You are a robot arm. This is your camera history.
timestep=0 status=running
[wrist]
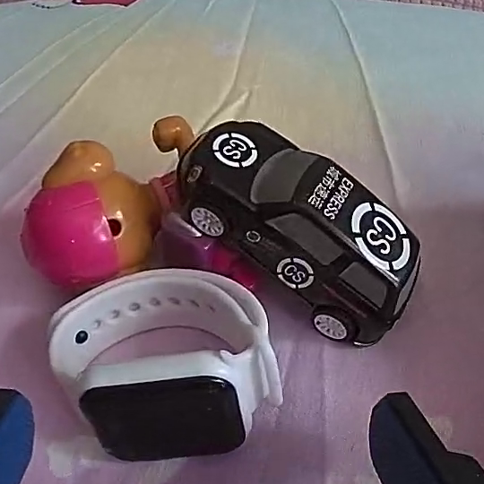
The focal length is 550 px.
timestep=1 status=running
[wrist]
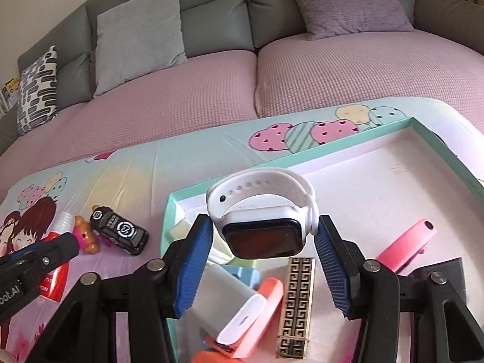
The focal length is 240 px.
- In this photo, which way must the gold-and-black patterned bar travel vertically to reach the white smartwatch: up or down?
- up
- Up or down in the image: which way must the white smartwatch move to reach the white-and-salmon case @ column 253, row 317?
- down
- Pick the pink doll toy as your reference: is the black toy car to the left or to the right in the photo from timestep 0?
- right
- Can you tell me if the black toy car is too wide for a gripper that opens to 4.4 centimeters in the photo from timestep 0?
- nope
